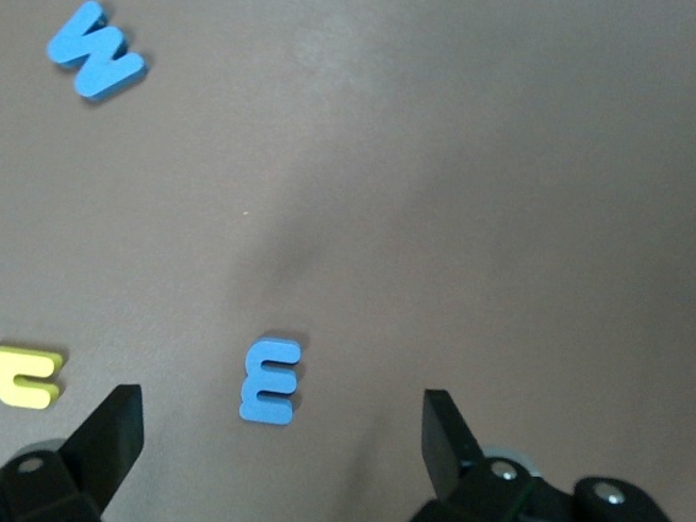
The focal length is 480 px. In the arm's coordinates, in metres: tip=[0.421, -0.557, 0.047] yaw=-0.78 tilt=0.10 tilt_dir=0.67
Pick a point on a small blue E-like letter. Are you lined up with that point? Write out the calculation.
Small blue E-like letter: pixel (271, 380)
Spot straight below the gripper: (289, 374)
Error right in the image: about -0.008 m
Error up in the image: about -0.002 m
Image right, in the arm's axes = (cos(yaw), sin(yaw)) = (cos(-0.78), sin(-0.78)) = (0.711, -0.703)
Image up, in the arm's axes = (-sin(yaw), cos(yaw)) = (0.703, 0.711)
Move = error right * image right + error up * image up = -0.008 * (0.711, -0.703) + (-0.002) * (0.703, 0.711) = (-0.007, 0.004) m
New position = tip + move = (0.421, -0.557) + (-0.007, 0.004) = (0.414, -0.553) m
Distance to move = sqrt((-0.007)^2 + 0.004^2) = 0.008 m
Lined up (within 0.02 m)? 0.008 < 0.02, so yes
